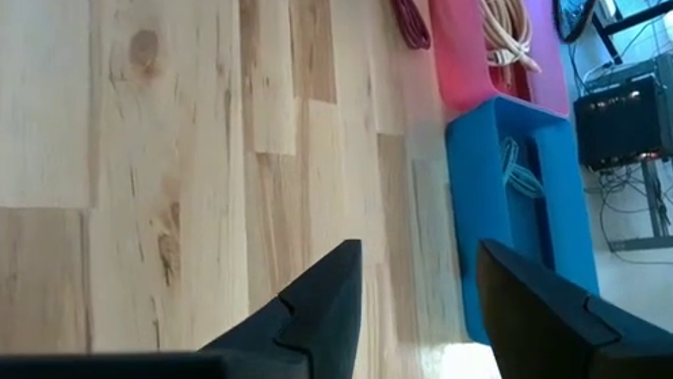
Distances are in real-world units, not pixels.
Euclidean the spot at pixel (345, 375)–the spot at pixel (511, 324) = 33 mm
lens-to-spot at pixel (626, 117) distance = 2543 mm
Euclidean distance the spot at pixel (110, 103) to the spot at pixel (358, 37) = 228 mm
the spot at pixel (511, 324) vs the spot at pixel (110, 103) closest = the spot at pixel (511, 324)
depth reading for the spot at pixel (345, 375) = 84 mm
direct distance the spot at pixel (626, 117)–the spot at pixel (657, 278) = 1398 mm
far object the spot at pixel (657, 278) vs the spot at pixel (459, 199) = the spot at pixel (657, 278)
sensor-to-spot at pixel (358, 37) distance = 414 mm
